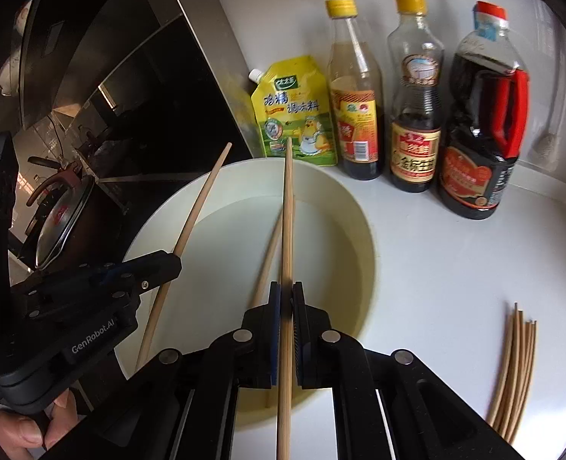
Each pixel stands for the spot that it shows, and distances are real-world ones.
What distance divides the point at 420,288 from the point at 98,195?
0.464 meters

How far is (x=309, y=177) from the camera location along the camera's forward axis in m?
0.254

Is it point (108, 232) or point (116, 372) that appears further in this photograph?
point (108, 232)

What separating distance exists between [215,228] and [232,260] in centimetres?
6.4

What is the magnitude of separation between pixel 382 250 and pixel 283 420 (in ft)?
0.689

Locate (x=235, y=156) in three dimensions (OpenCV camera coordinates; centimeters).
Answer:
(-8.0, -12.3, 37.1)

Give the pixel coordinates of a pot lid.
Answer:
(60,221)

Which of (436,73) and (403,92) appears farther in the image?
(403,92)

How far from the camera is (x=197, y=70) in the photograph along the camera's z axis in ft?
0.814

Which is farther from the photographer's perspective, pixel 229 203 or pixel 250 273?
pixel 229 203

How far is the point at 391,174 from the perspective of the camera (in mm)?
295

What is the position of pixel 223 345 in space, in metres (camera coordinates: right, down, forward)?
(-0.020, 0.039, 0.070)

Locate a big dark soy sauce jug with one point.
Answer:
[481,129]

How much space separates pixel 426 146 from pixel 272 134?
0.235 m

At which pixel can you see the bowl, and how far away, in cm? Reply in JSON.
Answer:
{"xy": [363, 244], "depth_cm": 20.0}

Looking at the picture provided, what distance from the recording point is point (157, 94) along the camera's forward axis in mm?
301

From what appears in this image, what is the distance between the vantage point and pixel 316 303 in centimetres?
21.2

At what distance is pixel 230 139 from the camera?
13.53 inches

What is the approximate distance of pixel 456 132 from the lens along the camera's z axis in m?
0.185

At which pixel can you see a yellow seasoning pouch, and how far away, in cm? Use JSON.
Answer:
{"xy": [294, 110], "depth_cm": 32.4}

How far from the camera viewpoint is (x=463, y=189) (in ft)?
0.692
